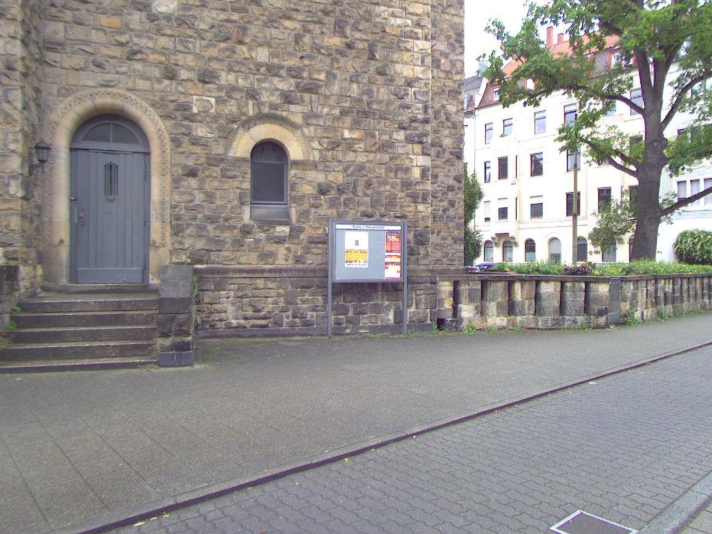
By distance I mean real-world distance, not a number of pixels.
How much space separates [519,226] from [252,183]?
137 ft

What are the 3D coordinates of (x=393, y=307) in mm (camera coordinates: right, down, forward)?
(700, 731, 9982)

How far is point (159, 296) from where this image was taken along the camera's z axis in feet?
22.3

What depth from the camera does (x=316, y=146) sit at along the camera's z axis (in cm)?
965

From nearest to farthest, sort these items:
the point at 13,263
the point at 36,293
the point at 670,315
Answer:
the point at 13,263
the point at 36,293
the point at 670,315

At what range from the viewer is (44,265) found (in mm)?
8456

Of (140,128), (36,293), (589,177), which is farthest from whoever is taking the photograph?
(589,177)

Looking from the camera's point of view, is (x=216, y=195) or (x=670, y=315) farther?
(x=670, y=315)

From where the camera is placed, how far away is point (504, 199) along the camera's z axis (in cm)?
4865

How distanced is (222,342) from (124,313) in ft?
5.30

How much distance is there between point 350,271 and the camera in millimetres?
9524

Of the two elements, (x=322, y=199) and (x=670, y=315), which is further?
(x=670, y=315)

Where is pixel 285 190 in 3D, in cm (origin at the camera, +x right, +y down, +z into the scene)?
(-126, -134, 972)

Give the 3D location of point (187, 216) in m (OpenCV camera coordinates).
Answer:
(-2.81, -0.82, 9.04)

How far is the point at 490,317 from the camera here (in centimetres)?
1056

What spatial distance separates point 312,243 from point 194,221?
80.1 inches

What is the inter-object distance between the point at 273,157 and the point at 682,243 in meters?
35.9

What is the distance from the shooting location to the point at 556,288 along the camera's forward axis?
10.9 metres

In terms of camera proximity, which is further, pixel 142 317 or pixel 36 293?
pixel 36 293

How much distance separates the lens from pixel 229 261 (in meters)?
9.24

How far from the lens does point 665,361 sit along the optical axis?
8026mm

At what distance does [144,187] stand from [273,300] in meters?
2.82

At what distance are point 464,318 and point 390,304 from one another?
1546mm
